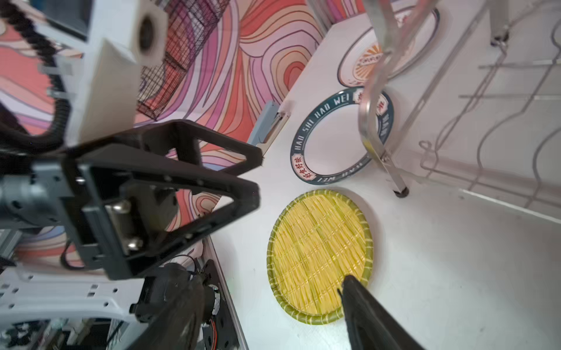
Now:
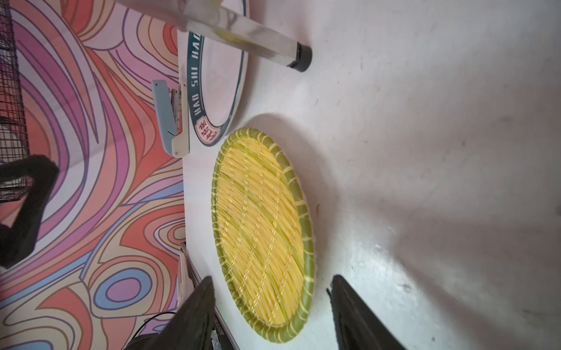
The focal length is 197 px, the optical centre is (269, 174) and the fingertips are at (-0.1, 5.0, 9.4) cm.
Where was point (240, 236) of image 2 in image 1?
[294, 248]
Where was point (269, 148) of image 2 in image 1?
[360, 221]
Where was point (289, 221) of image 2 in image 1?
[350, 264]
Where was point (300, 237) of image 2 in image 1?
[357, 276]
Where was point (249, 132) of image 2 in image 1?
[349, 202]
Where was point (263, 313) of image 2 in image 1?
[295, 302]
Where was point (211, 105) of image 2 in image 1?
[311, 153]
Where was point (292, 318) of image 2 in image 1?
[326, 314]
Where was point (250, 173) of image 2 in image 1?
[328, 219]
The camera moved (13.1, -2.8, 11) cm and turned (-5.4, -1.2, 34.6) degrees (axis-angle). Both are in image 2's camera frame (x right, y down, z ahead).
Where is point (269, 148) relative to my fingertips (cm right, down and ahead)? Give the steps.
Match in image 1: (360, 221)
Lens distortion: small
Corrected for the turn = (360, 221) rotated by (5.4, 1.2, -34.6) degrees = (370, 142)
Shift in x = 370 - 269 = 101 px
Pixels from centre = 370 - 269 = 101 px
Depth = (focal length * move right - pixels from centre * move ahead) / shift = (197 * 13.1 - 101 * 11) / 101 = (2580.7 - 1111) / 101 = 1469.7 / 101 = 14.6 cm
Right of the camera = (x - centre x) * depth / focal length = (269 - 269) * 14.6 / 197 = 0.0 cm
Down from the camera = (y - centre y) * depth / focal length = (148 - 174) * 14.6 / 197 = -1.9 cm
Offset = (right, down, depth) - fingertips = (0.0, -1.9, 14.6) - (-0.1, 5.0, 9.4) = (0.1, -6.9, 5.2) cm
Between the fingers? no
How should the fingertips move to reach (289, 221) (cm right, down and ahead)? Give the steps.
Match in image 1: (350, 264)
Lens distortion: small
Corrected for the turn = (350, 264) rotated by (5.4, 1.2, -34.6) degrees = (384, 183)
Shift in x = 384 - 289 = 95 px
Pixels from centre = 384 - 269 = 115 px
Depth = (focal length * move right - pixels from centre * move ahead) / shift = (197 * 13.1 - 115 * 11) / 95 = (2580.7 - 1265) / 95 = 1315.7 / 95 = 13.8 cm
Right of the camera ≈ 1.5 cm
Down from the camera ≈ 3.1 cm
Offset = (right, down, depth) - fingertips = (1.5, 3.1, 13.8) - (-0.1, 5.0, 9.4) = (1.6, -1.9, 4.4) cm
Between the fingers? no
